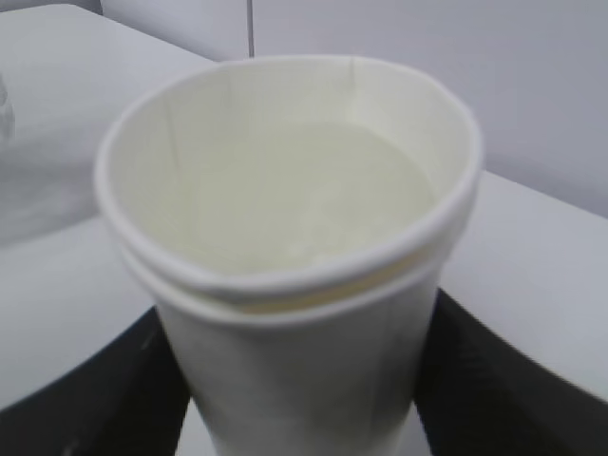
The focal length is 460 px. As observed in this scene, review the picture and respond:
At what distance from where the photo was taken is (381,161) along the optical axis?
116 mm

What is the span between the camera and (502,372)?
0.08m

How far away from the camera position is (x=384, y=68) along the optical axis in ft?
0.34

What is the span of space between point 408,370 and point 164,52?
1.545ft

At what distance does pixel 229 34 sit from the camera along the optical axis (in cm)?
43.5

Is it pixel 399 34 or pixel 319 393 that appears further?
pixel 399 34

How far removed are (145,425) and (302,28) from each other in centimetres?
33.8

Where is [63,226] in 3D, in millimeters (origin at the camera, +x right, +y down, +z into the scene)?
(-126, 8, 244)

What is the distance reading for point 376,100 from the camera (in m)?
0.11

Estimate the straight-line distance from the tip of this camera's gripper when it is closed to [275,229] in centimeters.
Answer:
2.4

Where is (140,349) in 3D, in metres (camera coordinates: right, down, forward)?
(-0.030, 0.025, 0.086)

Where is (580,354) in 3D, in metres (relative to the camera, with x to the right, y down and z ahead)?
(0.103, 0.054, 0.177)

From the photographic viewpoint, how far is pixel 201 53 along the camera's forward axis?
19.01 inches

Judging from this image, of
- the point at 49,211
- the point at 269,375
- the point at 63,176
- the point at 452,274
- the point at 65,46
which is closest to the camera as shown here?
the point at 269,375

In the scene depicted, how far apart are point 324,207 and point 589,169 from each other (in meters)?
0.21

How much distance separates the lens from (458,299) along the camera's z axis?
0.20 meters

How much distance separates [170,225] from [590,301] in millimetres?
181

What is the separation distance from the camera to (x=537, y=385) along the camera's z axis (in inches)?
2.90

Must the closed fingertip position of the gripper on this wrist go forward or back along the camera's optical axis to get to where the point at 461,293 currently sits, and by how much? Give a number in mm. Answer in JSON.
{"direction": "forward", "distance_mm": 83}

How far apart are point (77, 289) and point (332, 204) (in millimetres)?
137

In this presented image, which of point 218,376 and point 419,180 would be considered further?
point 419,180

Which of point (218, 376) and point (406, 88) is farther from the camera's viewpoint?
point (406, 88)

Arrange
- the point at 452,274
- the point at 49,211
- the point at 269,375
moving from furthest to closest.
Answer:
the point at 49,211, the point at 452,274, the point at 269,375

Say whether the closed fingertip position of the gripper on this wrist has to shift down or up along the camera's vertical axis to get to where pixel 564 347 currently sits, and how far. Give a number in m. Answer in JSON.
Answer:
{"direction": "down", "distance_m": 0.027}

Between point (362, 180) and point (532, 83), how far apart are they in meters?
0.20

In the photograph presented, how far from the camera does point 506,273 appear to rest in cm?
21.5

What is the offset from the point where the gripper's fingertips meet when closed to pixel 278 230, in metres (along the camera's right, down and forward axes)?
(-0.007, -0.020, 0.011)
